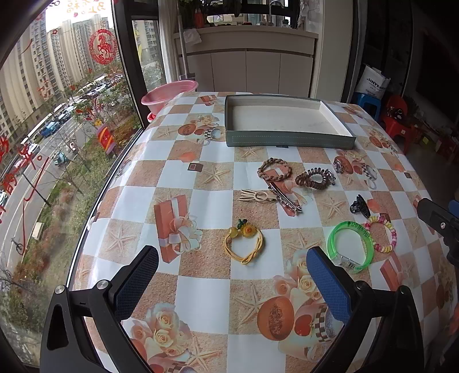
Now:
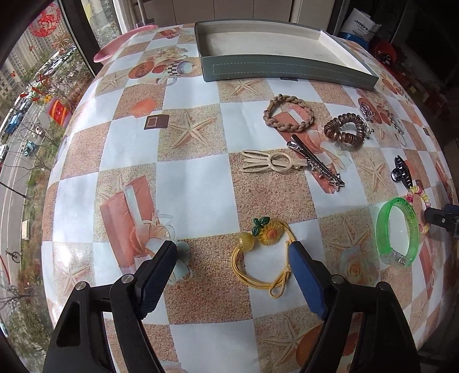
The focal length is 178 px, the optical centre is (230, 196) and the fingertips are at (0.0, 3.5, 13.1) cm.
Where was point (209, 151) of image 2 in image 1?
[222, 188]
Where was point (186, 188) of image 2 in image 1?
[207, 204]
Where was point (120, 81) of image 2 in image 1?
[171, 134]
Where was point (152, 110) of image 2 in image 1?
[193, 159]
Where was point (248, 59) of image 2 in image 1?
[254, 134]
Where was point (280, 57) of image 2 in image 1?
[278, 132]
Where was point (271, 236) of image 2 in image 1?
[248, 231]
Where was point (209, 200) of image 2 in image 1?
[217, 212]
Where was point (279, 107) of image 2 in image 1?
[269, 166]
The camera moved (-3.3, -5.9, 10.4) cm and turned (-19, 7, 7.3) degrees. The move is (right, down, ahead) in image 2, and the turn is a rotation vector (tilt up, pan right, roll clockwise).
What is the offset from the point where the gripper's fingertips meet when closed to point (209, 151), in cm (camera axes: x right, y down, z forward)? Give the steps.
Same point in image 1: (222, 188)
Lens distortion: small
Without the rotation = (222, 188) rotated by (19, -7, -7.3) degrees = (193, 128)
Shift in y = 128 - 151 = -23 px
Pixels from centre = 128 - 196 = -68 px
Depth = (focal length · move down - pixels from centre · move ahead) / shift = (178 · (-5.9) - (-68) · 10.4) / (-23) = (-1050.2 - (-707.2)) / (-23) = -343 / (-23) = 14.9 cm
Right of the camera = (x - centre x) · depth / focal length = (209 - 230) · 14.9 / 178 = -1.8 cm
Down from the camera = (y - centre y) · depth / focal length = (151 - 196) · 14.9 / 178 = -3.8 cm
Offset = (right, down, depth) - fingertips = (-1.8, -3.8, 14.9) - (0.0, 3.5, 13.1) = (-1.8, -7.3, 1.8) cm
Between the fingers? no
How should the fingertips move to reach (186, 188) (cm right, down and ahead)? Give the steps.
Same point in image 1: (207, 204)
Lens distortion: small
Without the rotation = (207, 204) rotated by (19, -7, -7.3) degrees = (180, 148)
Shift in y = 148 - 188 = -40 px
Pixels from centre = 148 - 196 = -48 px
Depth = (focal length · move down - pixels from centre · move ahead) / shift = (178 · (-5.9) - (-48) · 10.4) / (-40) = (-1050.2 - (-499.2)) / (-40) = -551 / (-40) = 13.8 cm
Right of the camera = (x - centre x) · depth / focal length = (186 - 230) · 13.8 / 178 = -3.4 cm
Down from the camera = (y - centre y) · depth / focal length = (188 - 196) · 13.8 / 178 = -0.6 cm
Offset = (right, down, depth) - fingertips = (-3.4, -0.6, 13.8) - (0.0, 3.5, 13.1) = (-3.4, -4.1, 0.7) cm
Between the fingers? no
